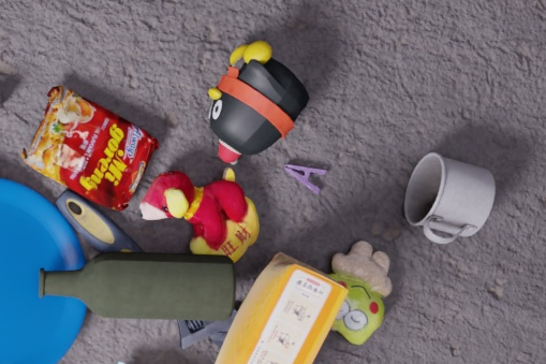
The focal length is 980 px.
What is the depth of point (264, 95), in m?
1.016
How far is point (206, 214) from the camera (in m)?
1.051
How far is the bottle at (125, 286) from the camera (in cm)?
105.3
